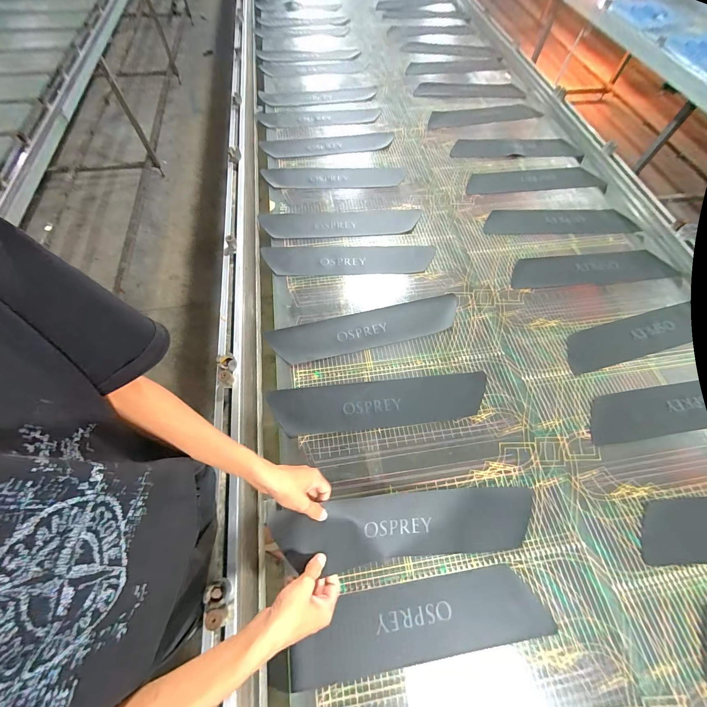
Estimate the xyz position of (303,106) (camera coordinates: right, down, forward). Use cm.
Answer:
(-21.0, -102.9, 127.0)

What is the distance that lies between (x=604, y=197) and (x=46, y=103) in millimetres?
2030

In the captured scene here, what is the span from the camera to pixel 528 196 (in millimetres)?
1044

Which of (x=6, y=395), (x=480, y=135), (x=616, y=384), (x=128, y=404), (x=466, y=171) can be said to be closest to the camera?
(x=6, y=395)

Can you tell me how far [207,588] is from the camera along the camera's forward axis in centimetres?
47.2

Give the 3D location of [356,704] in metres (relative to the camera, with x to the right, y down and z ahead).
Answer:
(0.005, 0.522, 0.452)

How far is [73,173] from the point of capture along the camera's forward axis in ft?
6.334

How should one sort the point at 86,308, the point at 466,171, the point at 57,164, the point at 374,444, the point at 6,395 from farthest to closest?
1. the point at 57,164
2. the point at 466,171
3. the point at 374,444
4. the point at 86,308
5. the point at 6,395

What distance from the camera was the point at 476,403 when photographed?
0.674 metres

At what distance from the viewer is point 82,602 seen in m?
0.235

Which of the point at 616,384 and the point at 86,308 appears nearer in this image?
the point at 86,308

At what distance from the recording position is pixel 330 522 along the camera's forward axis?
51.2 centimetres

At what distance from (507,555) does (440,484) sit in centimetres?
15.6

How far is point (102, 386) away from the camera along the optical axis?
0.329 m

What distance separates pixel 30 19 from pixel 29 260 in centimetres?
257.8

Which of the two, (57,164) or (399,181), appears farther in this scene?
(57,164)

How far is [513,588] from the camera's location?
0.523 m

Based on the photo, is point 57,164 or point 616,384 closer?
point 616,384

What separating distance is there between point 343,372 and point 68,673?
542 millimetres

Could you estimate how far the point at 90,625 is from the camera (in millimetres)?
243

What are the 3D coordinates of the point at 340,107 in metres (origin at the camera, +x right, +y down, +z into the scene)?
(-0.053, -1.049, 1.298)

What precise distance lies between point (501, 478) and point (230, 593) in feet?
1.709

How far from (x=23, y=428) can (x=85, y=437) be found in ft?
0.228
